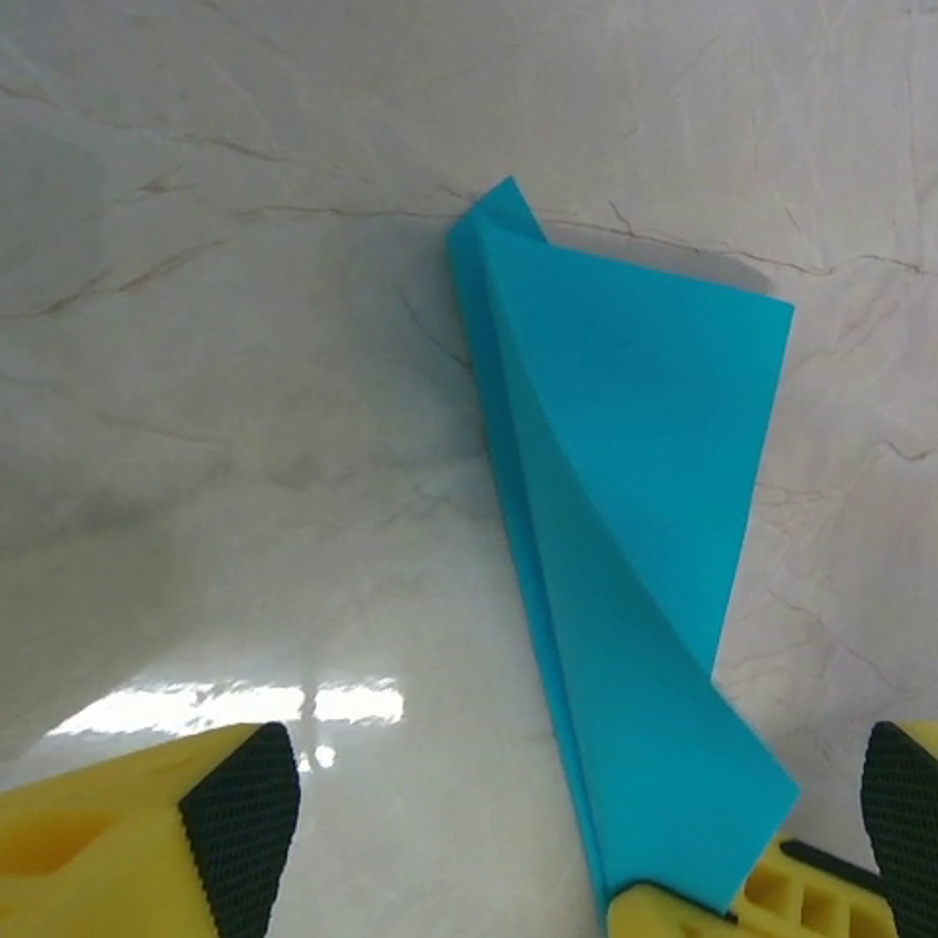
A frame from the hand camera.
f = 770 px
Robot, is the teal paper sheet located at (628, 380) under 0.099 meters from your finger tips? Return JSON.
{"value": true}
